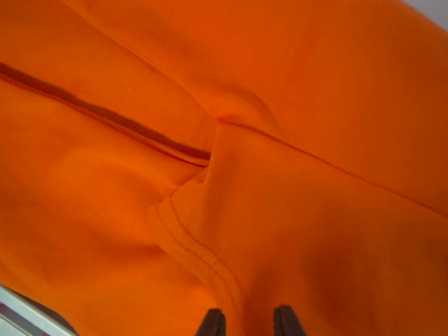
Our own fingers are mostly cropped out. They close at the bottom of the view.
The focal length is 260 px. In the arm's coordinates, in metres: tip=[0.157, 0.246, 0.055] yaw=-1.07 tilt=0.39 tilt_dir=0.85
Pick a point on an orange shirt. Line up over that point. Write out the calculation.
Orange shirt: at (176, 135)
Spot straight below the gripper: (259, 270)
Offset right in the image ~ -0.041 m
Offset up in the image ~ 0.066 m
Image right, in the arm's axes = (cos(yaw), sin(yaw)) = (cos(-1.07), sin(-1.07)) = (0.480, -0.877)
Image up, in the arm's axes = (-sin(yaw), cos(yaw)) = (0.877, 0.480)
Move = offset right * image right + offset up * image up = -0.041 * (0.480, -0.877) + 0.066 * (0.877, 0.480) = (0.038, 0.068) m
Target = tip + move = (0.157, 0.246) + (0.038, 0.068) = (0.195, 0.314) m
Length of the move = sqrt(0.038**2 + 0.068**2) = 0.078 m
Lined up to begin with (within 0.02 m)? 0.078 >= 0.02, so no
